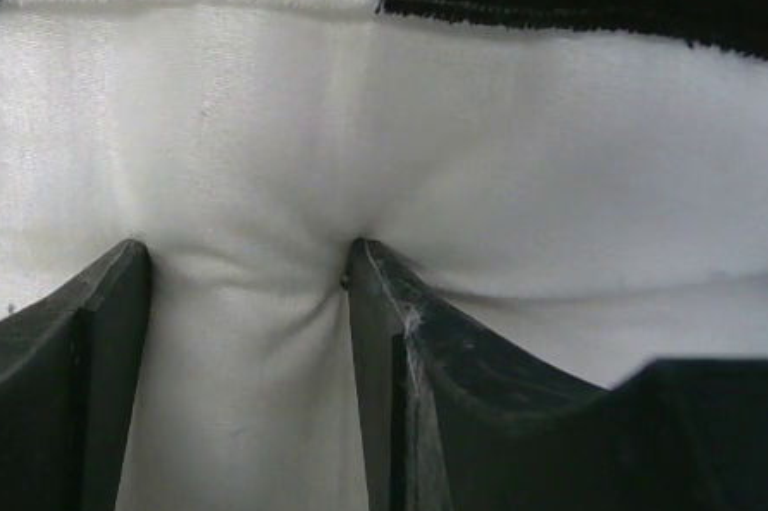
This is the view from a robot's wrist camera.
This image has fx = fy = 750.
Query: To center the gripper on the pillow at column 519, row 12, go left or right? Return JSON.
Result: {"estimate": "right"}
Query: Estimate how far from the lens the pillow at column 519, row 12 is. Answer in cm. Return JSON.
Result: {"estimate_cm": 10.8}
